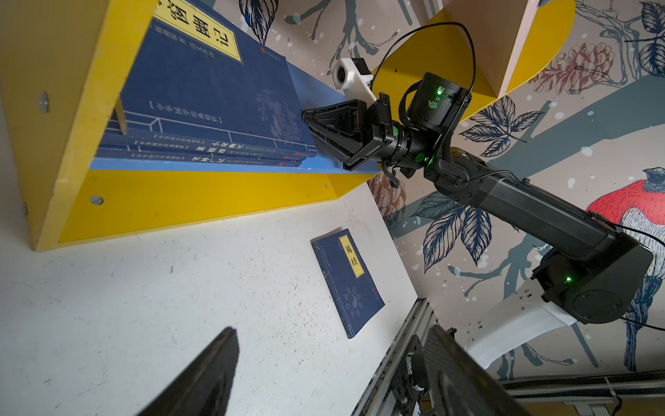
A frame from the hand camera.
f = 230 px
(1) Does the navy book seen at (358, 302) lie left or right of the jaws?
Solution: right
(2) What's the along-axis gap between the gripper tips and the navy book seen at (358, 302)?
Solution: 292 millimeters
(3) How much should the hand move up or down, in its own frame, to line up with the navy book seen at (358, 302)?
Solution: down: 310 millimeters
